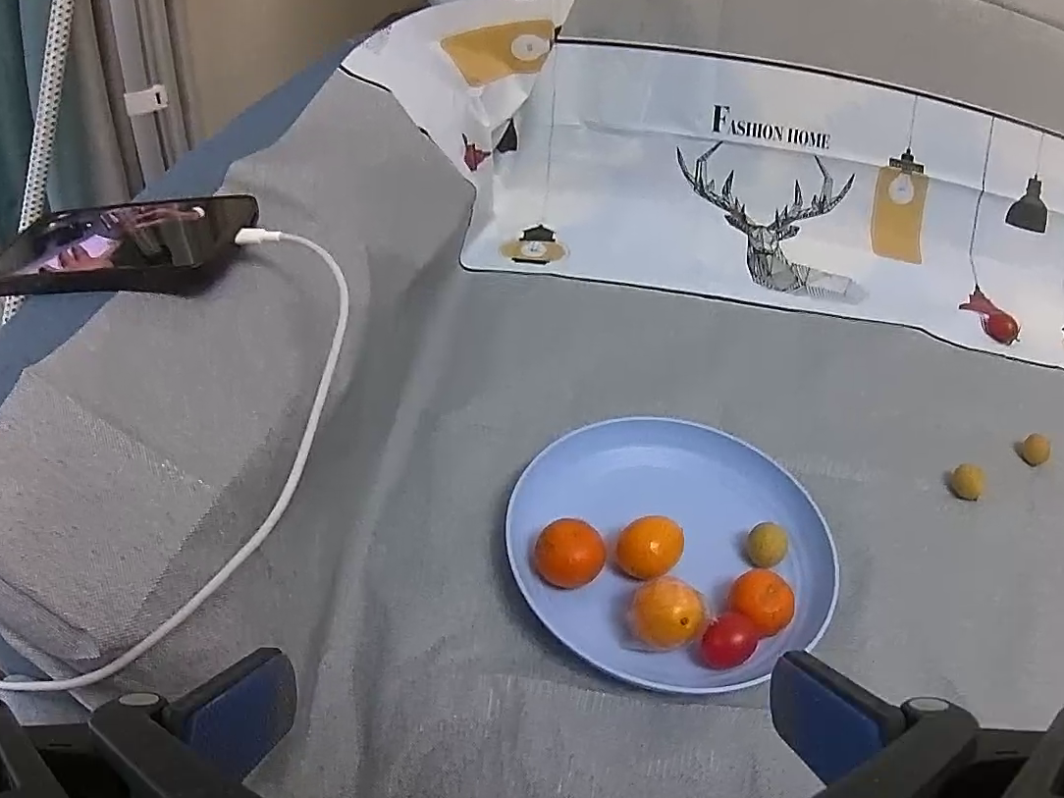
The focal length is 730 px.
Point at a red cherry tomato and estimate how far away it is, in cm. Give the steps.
Position in the image: (728, 640)
Edges: (707, 666), (748, 620)
Apparent span = √((748 - 707)² + (666 - 620)²) = 62 px
Physical span ≈ 3.2 cm
Distance from the camera = focal length · physical span / apparent span = 730 · 3.2 / 62 = 37.7 cm
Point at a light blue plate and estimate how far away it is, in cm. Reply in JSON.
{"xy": [658, 453], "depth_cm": 45.9}
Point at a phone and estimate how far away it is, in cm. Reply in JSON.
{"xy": [123, 244], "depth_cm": 30.4}
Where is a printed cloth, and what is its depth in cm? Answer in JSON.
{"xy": [854, 218], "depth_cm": 67.7}
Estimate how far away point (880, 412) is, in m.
0.52
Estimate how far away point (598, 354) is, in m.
0.54
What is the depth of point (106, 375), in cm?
25.6
